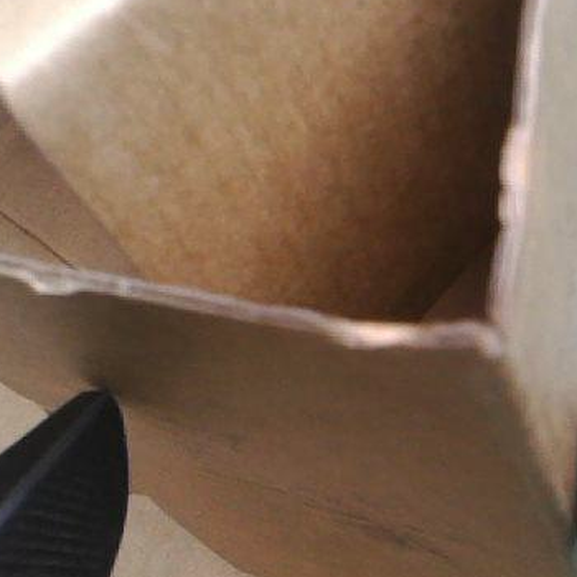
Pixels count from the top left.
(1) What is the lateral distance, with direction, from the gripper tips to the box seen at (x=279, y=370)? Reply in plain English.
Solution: It's 0.8 centimetres left.
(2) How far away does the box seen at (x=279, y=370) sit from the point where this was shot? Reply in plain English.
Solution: 8.9 centimetres.
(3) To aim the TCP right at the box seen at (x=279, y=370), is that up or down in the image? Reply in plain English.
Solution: Shift up.
